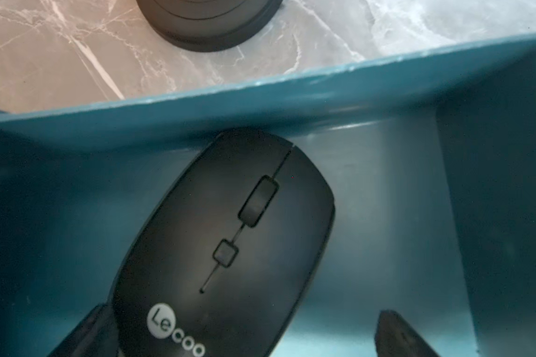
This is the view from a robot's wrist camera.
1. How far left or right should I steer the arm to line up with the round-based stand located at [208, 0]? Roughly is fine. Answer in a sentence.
The left/right displacement of the round-based stand located at [208, 0] relative to the tool tip is 0.04 m to the left.
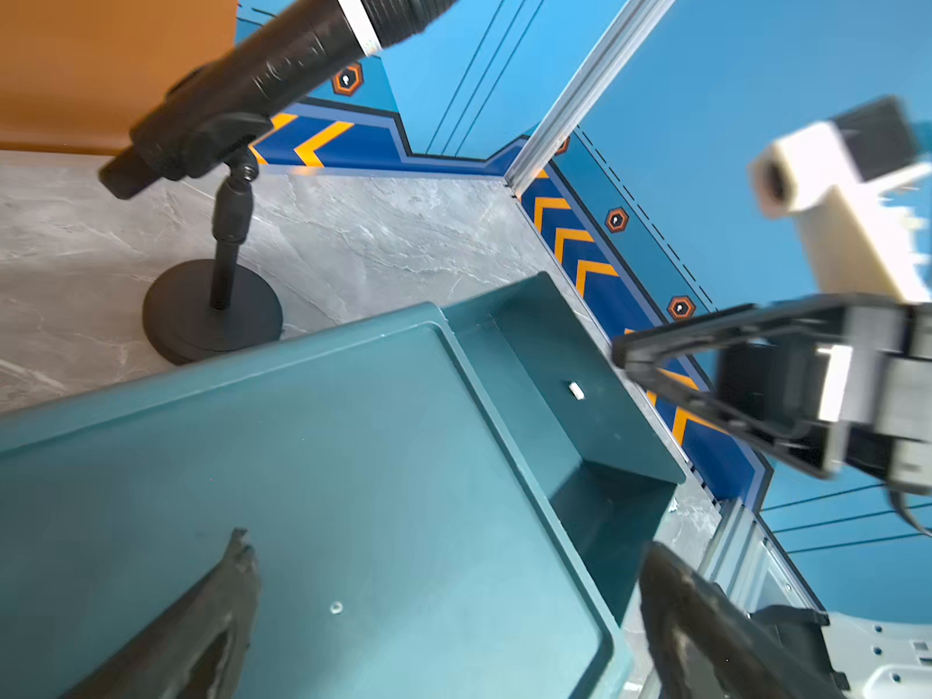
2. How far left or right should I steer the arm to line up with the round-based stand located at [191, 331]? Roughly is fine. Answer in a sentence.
The left/right displacement of the round-based stand located at [191, 331] relative to the tool tip is 0.23 m to the left.
